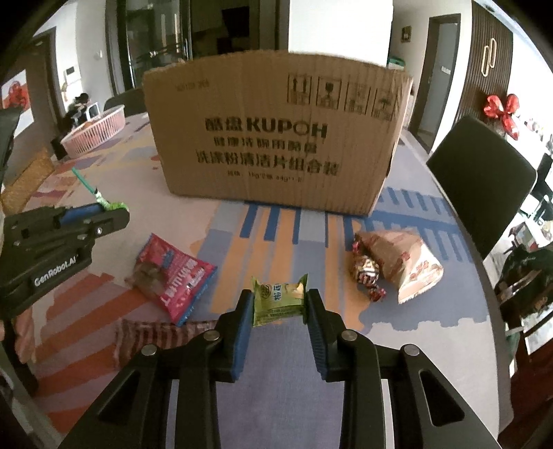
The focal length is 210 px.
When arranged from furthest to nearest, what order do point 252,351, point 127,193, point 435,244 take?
1. point 127,193
2. point 435,244
3. point 252,351

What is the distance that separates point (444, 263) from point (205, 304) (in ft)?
0.769

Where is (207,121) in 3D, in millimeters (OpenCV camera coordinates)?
(-61, -99, 154)

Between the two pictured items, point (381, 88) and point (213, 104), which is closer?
point (381, 88)

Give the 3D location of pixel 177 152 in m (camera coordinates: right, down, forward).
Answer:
(-0.101, -0.085, 0.181)

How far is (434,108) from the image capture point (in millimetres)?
2026

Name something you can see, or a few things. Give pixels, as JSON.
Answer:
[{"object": "red bow", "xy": [501, 110]}]

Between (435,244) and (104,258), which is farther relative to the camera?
(435,244)

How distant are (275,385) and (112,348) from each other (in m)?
0.135

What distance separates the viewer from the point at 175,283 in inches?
5.65

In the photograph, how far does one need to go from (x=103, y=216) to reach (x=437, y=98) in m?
3.573

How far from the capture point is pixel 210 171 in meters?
0.195

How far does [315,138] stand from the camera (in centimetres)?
15.5

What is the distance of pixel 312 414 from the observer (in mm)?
101

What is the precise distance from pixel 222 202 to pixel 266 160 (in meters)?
0.075

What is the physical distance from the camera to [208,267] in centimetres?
15.8

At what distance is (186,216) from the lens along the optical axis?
213mm

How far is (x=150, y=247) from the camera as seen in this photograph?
0.168m
